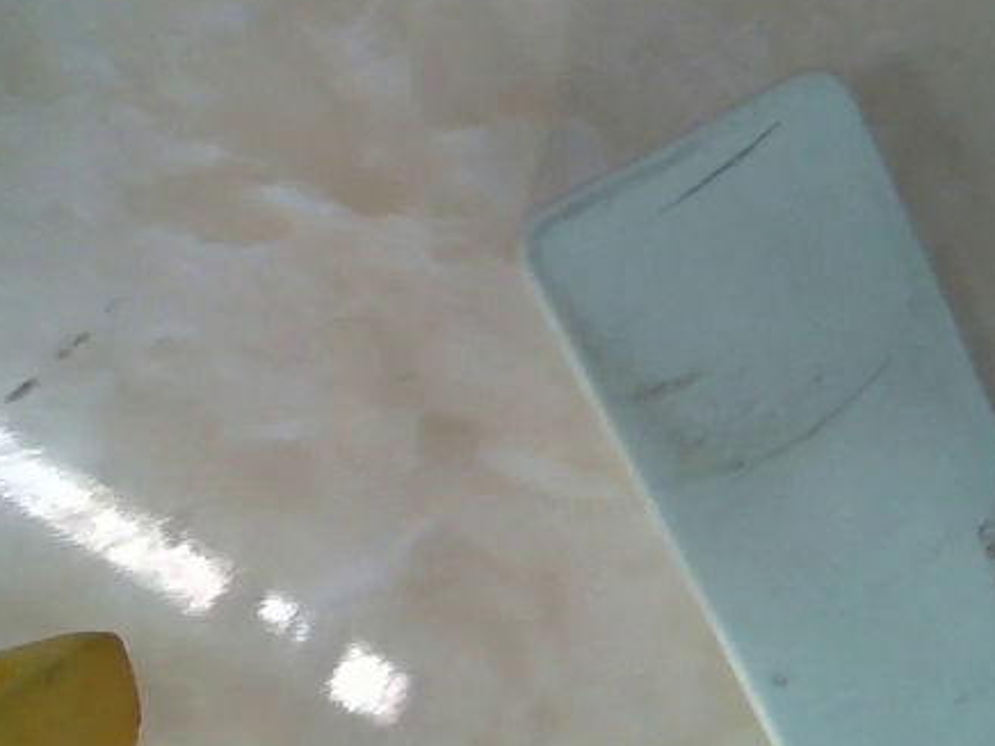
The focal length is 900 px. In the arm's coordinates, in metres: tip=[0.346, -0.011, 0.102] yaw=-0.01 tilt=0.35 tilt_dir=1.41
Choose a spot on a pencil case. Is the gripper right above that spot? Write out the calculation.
Pencil case: pixel (799, 468)
Going straight down, the gripper lands at: (548, 468)
Offset right in the image ≈ 0.044 m
Offset up in the image ≈ 0.005 m
Image right, in the arm's axes = (cos(yaw), sin(yaw)) = (cos(-0.01), sin(-0.01)) = (1.000, -0.010)
Image up, in the arm's axes = (-sin(yaw), cos(yaw)) = (0.010, 1.000)
Move = offset right × image right + offset up × image up = 0.044 × (1.000, -0.010) + 0.005 × (0.010, 1.000) = (0.044, 0.005) m
Target = tip + move = (0.346, -0.011) + (0.044, 0.005) = (0.390, -0.006) m
Length of the move = √(0.044² + 0.005²) = 0.044 m
Lined up (within 0.02 m)? 0.044 ≥ 0.02, so no
